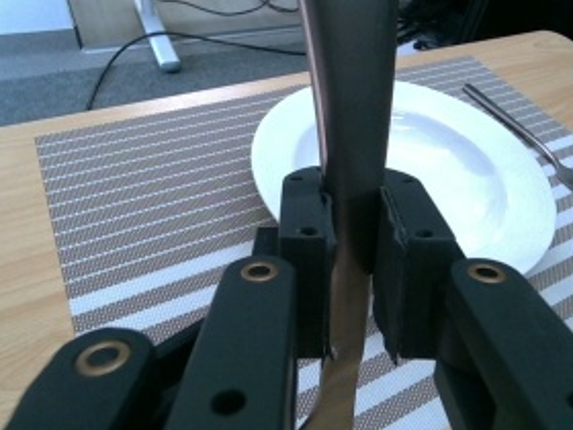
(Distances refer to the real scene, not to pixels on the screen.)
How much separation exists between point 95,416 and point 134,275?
0.753 ft

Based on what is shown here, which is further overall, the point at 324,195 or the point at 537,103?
the point at 537,103

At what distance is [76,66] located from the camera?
152.0cm

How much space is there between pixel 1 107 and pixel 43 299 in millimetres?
1345

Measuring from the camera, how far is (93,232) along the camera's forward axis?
0.29m

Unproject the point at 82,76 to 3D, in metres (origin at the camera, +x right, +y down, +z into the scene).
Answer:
(-0.659, -0.450, 1.489)

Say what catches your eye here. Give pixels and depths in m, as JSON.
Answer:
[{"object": "white plate", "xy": [457, 160], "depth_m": 0.342}, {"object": "steel knife", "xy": [350, 121], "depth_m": 0.086}, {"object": "fork", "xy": [549, 156], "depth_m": 0.376}]

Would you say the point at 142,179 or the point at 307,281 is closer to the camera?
the point at 307,281

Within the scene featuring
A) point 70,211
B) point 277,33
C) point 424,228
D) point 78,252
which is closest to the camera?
point 424,228

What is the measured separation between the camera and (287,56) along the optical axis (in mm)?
1710

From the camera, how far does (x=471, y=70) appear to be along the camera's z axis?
1.538 feet

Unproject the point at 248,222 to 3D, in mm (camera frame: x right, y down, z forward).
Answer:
(-25, 5, 304)

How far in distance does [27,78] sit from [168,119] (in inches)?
53.10

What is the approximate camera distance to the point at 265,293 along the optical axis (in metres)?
0.07

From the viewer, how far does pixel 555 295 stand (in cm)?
28.0

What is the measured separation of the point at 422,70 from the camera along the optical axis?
46.0 cm

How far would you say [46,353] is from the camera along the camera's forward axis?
9.31 inches

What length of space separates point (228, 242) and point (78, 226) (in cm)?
9.5
